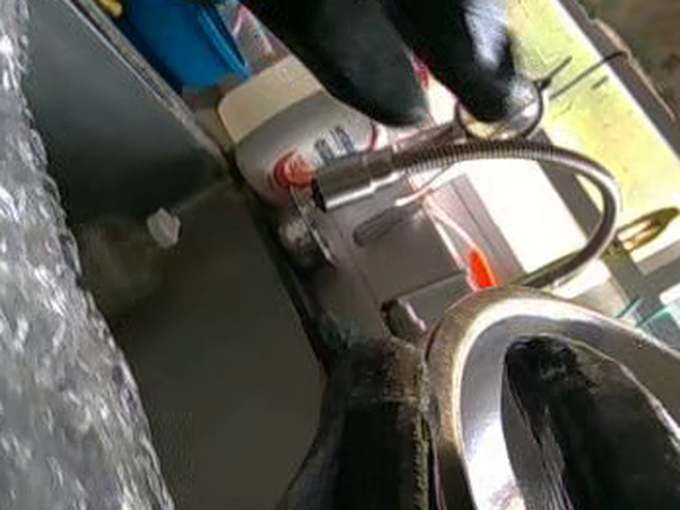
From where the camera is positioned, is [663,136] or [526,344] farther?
[663,136]

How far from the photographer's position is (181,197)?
0.715 metres

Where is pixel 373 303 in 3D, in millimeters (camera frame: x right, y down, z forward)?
(29, 43, 692)

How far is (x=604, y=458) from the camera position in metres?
0.068

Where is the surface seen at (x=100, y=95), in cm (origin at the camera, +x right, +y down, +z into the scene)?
(-17.4, -11.5, 58.8)

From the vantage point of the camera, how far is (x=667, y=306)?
0.652 m

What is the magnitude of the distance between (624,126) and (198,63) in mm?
394

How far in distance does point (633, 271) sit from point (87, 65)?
1.538 feet

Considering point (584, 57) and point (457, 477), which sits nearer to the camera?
point (457, 477)

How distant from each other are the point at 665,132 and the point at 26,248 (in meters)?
0.628

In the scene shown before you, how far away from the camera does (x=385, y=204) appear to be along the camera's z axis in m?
0.738

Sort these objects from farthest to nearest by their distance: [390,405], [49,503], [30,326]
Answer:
1. [30,326]
2. [49,503]
3. [390,405]

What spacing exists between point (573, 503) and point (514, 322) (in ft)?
0.253

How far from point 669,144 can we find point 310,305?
35.3 cm

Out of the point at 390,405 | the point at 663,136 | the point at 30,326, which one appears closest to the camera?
the point at 390,405

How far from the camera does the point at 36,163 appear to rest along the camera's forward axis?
0.238 m

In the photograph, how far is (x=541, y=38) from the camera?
79.4 cm

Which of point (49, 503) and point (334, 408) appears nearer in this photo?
point (334, 408)

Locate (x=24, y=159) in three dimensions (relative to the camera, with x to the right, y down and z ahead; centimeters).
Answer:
(-9.1, -2.7, 23.3)

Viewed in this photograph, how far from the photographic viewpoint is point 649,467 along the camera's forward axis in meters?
0.065

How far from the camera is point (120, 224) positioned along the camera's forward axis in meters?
0.671

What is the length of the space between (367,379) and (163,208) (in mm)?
602

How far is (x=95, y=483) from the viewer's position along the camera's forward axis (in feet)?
0.542
